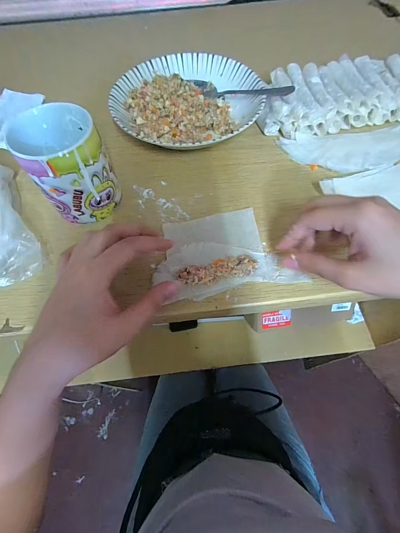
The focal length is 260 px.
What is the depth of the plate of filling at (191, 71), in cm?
37.1
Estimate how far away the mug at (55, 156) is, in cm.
28.2
